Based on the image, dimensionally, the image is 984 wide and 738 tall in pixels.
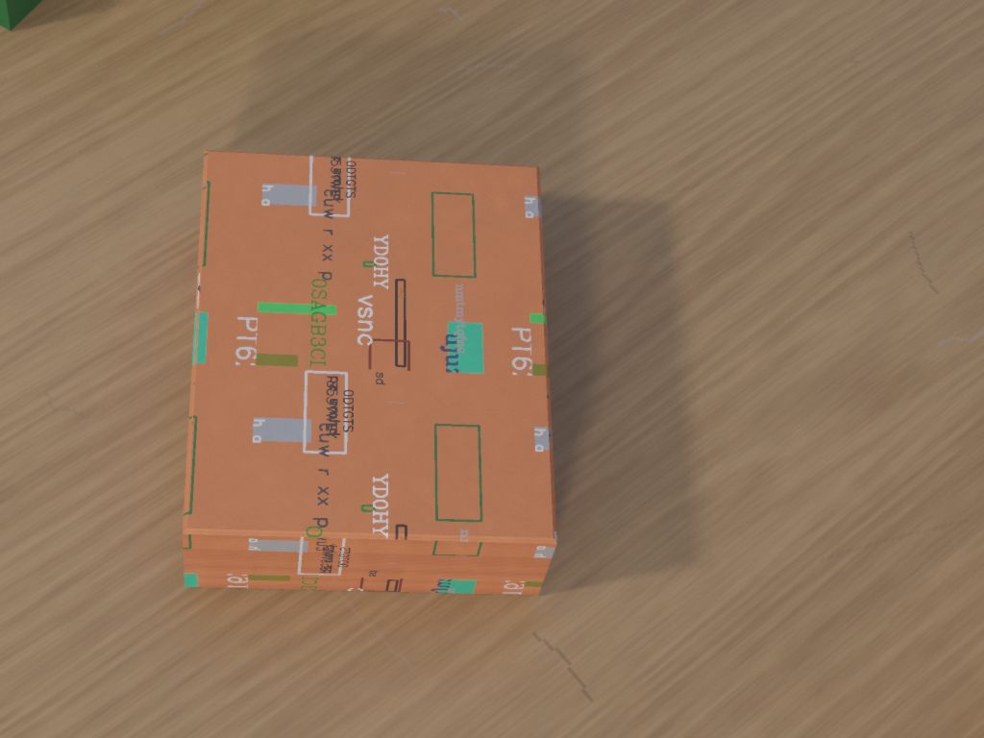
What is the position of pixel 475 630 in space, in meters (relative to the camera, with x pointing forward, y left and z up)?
(0.382, 0.003, -0.052)

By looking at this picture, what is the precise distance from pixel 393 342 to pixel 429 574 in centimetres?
4.6

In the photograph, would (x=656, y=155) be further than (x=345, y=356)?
Yes

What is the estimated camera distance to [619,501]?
40.0 cm

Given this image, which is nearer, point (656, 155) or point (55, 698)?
point (55, 698)

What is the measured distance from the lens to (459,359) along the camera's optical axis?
381 mm

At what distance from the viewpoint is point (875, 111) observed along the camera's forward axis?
18.07 inches

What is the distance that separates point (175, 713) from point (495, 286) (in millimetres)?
105

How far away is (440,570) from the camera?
1.227 ft

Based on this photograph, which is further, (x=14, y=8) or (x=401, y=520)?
(x=14, y=8)

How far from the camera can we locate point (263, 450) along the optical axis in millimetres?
366

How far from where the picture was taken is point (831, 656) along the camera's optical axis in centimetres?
38.8

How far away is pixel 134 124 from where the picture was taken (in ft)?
1.42

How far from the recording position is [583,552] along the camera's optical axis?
0.39 metres

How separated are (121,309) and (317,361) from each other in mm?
55

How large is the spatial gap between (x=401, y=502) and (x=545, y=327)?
0.162 feet

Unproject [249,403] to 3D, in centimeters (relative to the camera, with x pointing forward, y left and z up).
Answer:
(37.0, 4.7, -0.7)

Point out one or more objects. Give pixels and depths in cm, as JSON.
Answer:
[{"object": "box", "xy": [369, 378], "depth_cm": 37.6}]
